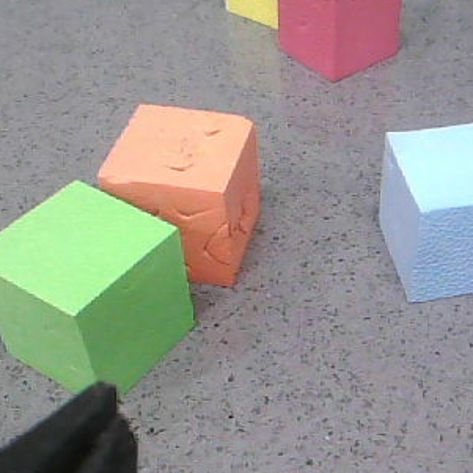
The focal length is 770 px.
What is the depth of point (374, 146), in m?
0.471
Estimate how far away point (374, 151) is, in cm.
46.7
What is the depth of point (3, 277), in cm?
30.3
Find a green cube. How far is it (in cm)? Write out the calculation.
Location: (87, 282)
Endpoints: (35, 208), (149, 370)
Apparent span = sqrt((149 - 35)^2 + (370 - 208)^2) = 198 px
Actual span ≈ 8.5 cm
Depth = focal length * actual span / apparent span = 770 * 8.5 / 198 = 33.1 cm
